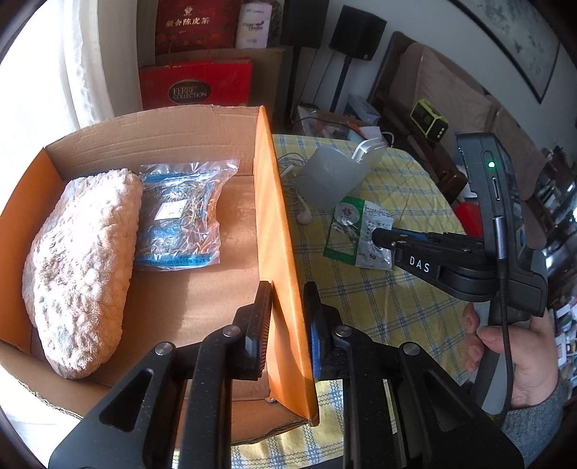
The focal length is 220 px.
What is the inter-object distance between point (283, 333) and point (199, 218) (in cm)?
13.3

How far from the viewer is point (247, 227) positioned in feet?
0.705

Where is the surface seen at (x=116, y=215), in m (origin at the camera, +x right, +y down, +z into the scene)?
(-0.145, -0.014, 0.148)

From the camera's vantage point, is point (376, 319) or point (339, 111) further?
point (339, 111)

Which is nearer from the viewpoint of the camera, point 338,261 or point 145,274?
point 145,274

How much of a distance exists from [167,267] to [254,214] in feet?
0.335

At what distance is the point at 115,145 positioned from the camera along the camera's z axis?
0.606 ft

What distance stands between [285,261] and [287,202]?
0.156 metres

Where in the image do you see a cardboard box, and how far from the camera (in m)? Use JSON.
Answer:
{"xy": [152, 137], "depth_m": 0.194}

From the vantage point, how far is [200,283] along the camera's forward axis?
17.6 cm

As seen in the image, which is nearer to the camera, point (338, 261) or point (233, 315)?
point (233, 315)

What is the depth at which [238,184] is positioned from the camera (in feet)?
0.802

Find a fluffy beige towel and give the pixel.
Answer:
[83,267]

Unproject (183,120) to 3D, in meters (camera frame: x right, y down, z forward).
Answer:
(-0.106, -0.114, 0.190)

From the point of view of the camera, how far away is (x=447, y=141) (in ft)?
2.386

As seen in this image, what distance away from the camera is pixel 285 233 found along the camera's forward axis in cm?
10.4

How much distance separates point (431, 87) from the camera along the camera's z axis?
0.625 metres

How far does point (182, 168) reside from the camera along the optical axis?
227 millimetres

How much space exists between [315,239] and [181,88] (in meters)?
0.520
